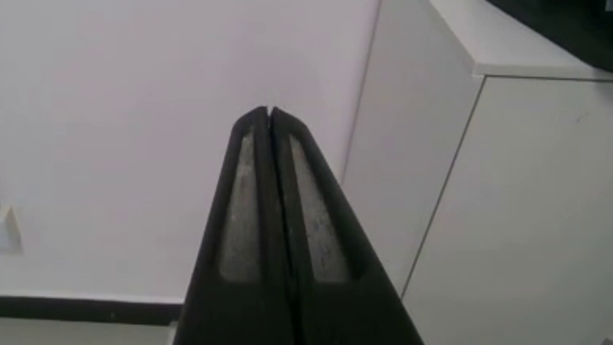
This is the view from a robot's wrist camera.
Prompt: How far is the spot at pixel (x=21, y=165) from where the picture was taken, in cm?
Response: 79.5

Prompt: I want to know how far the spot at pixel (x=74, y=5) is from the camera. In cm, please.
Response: 64.7

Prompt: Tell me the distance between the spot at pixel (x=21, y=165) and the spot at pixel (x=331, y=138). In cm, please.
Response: 51.8

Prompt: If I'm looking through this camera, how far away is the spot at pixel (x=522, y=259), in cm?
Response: 58.9

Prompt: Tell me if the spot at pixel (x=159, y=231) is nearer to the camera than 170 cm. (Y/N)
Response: Y

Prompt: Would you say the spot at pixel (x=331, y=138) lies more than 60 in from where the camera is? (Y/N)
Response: N

